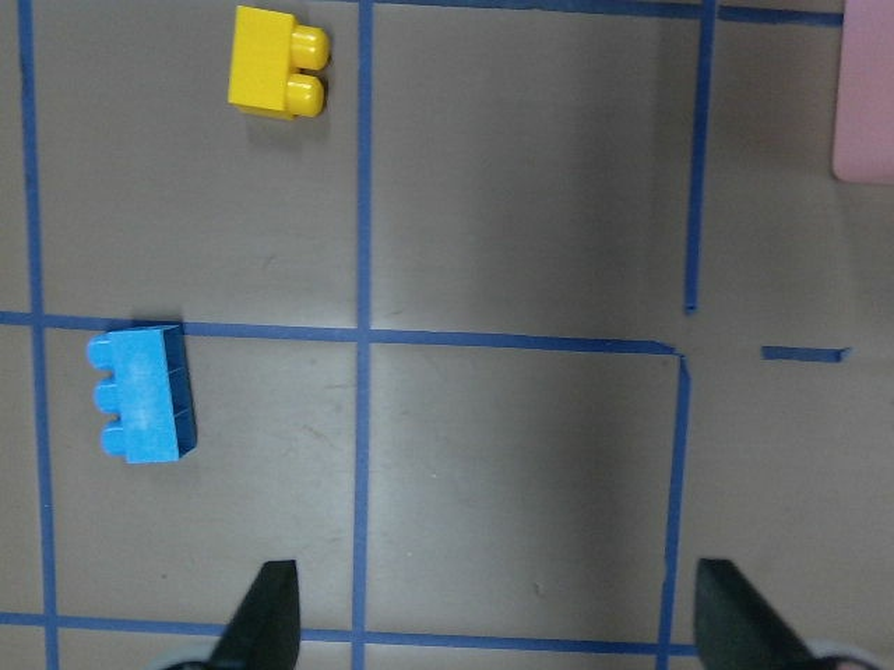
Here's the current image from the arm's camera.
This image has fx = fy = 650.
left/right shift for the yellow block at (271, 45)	Left by 5.2 inches
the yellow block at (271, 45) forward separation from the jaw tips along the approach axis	11.5 inches
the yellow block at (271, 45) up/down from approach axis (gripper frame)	Up by 8.6 inches
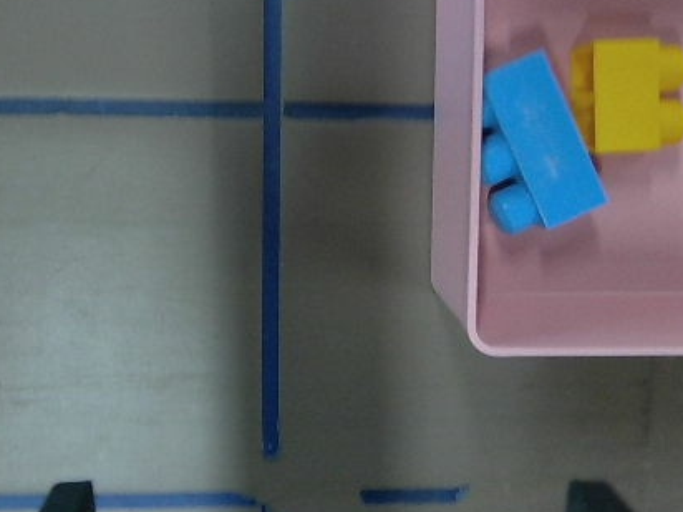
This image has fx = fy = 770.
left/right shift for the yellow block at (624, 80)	Right by 6.9 inches
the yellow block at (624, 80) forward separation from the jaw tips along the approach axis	10.9 inches
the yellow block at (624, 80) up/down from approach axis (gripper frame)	Up by 4.0 inches
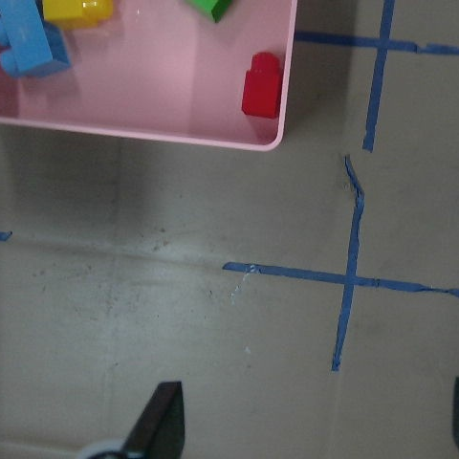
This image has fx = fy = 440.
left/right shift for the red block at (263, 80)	Left by 1.2 inches
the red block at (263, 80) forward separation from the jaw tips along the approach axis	10.6 inches
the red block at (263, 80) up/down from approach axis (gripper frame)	Up by 6.5 inches
